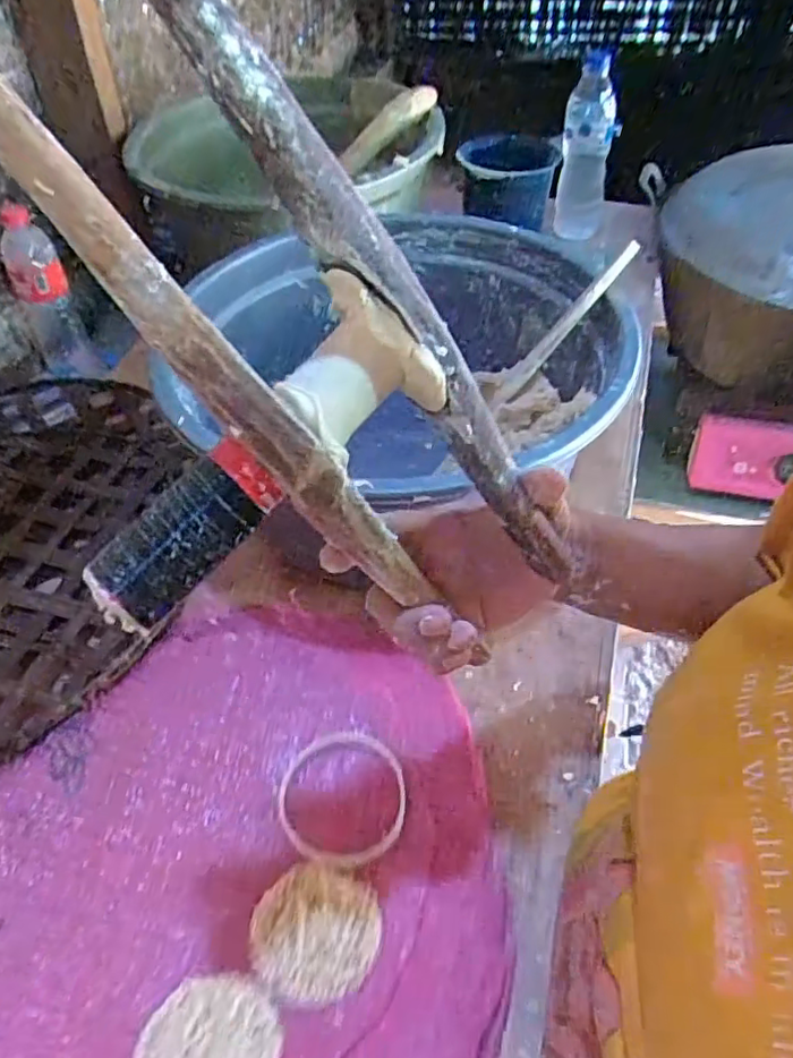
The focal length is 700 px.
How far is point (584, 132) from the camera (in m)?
0.947
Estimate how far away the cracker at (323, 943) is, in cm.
44.3
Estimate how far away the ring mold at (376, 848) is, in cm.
50.2
